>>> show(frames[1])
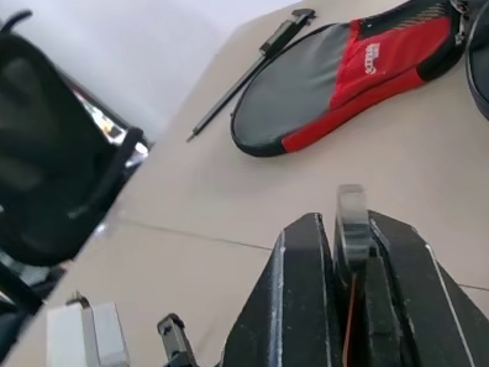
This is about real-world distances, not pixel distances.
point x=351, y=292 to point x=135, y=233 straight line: 56 cm
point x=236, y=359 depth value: 6 cm
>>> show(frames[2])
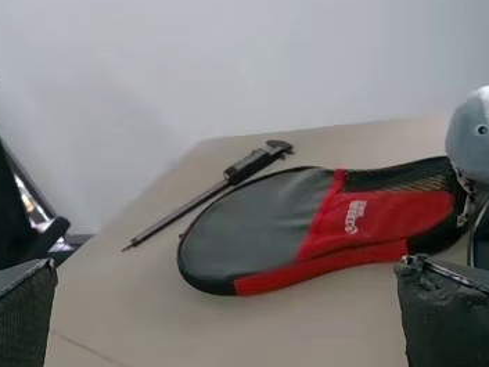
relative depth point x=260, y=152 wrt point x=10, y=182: -29 cm
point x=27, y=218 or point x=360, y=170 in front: point x=360, y=170
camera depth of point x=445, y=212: 41 cm
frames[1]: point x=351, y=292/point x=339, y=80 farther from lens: point x=339, y=80
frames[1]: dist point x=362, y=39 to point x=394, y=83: 9 cm
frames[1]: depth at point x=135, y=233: 61 cm
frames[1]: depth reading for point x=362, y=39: 47 cm
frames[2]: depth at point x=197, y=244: 54 cm
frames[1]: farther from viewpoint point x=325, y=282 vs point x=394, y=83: point x=394, y=83
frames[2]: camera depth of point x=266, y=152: 69 cm
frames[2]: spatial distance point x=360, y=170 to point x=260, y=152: 20 cm
